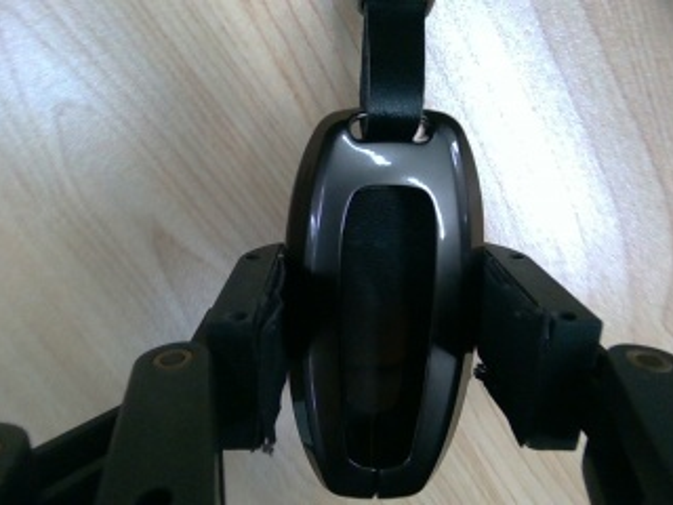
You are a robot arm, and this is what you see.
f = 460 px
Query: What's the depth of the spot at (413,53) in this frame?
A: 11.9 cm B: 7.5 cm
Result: B
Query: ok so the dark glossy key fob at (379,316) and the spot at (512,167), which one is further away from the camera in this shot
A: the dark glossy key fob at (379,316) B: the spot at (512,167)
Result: B
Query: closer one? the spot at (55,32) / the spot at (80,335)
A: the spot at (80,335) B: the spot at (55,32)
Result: B
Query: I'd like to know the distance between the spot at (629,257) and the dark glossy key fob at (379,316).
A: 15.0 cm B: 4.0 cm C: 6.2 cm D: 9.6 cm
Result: D
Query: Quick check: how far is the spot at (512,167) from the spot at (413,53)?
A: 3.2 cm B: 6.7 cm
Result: B
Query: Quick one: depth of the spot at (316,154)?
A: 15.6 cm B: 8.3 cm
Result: B
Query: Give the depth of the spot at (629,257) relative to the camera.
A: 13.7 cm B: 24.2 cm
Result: A
